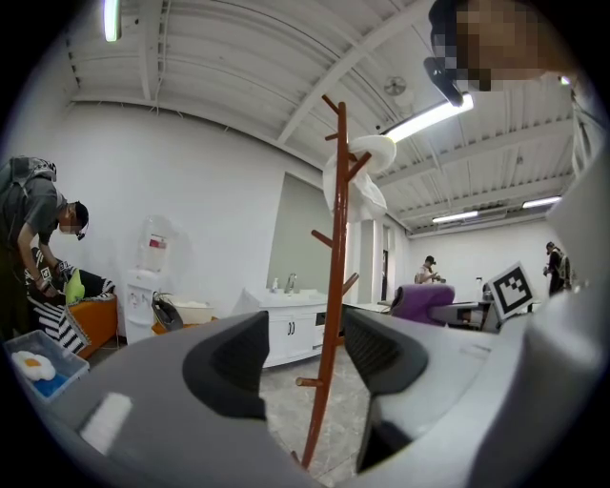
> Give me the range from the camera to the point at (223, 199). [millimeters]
1422mm.
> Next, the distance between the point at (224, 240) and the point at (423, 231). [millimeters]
5349mm.
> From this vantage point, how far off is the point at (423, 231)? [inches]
155.3in.
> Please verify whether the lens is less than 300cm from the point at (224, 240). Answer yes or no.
Yes.
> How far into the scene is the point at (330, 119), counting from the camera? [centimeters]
145.8cm.
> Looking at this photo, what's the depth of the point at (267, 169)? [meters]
1.770m.
